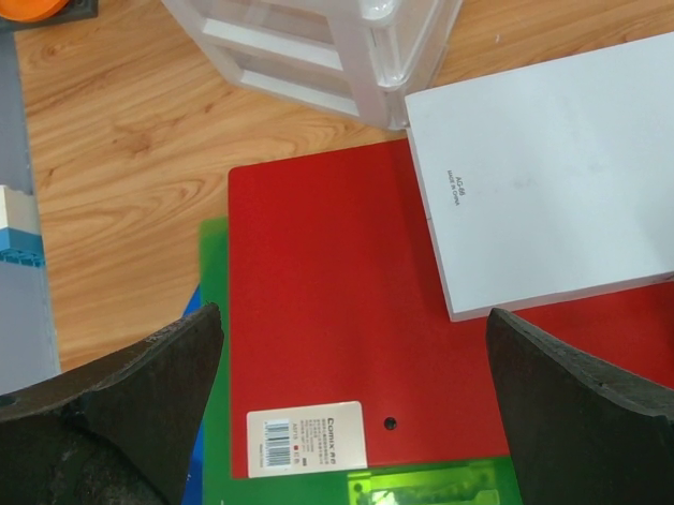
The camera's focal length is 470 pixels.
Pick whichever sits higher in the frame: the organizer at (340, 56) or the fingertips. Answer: The organizer at (340, 56)
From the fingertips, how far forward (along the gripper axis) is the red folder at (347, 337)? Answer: Around 82 mm
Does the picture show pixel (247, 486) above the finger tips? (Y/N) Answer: N
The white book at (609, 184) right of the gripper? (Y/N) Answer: Y
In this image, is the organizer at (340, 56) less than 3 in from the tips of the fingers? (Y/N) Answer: N
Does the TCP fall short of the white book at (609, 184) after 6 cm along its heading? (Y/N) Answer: Y
